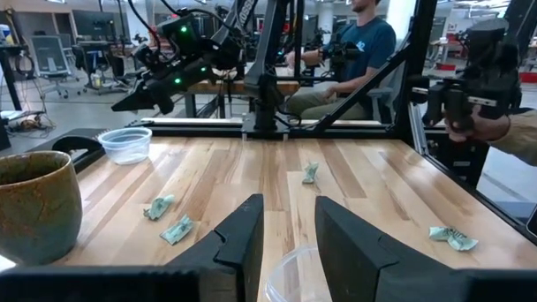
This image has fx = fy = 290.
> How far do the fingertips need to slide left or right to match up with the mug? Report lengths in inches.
left by 10
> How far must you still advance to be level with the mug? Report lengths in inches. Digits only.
6
